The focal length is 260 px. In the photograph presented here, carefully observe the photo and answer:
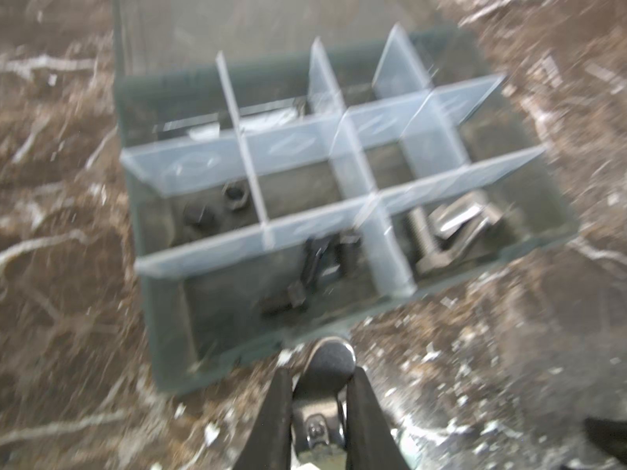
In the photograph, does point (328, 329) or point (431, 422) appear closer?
point (328, 329)

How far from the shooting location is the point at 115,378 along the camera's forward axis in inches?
7.05

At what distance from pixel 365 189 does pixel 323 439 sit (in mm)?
137

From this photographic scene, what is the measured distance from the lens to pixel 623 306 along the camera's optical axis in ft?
0.751

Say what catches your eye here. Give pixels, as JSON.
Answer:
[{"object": "box", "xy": [161, 318]}]

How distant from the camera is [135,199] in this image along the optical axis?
0.545 feet

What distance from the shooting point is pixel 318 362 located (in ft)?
0.278

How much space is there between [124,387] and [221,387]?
6.3cm

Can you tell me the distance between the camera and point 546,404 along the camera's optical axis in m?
0.200

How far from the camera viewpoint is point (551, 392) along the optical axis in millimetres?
203

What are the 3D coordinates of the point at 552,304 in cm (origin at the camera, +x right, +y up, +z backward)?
(20.6, -5.6, -22.3)

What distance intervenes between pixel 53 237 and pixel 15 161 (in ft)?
0.236

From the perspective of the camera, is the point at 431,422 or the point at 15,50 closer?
the point at 431,422

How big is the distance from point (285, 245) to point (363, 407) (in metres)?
0.144

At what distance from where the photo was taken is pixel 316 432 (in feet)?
0.251

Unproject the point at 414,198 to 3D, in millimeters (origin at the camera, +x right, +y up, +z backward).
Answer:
(77, 26, -200)

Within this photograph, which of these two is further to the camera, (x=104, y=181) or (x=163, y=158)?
(x=104, y=181)

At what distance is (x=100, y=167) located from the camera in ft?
0.716
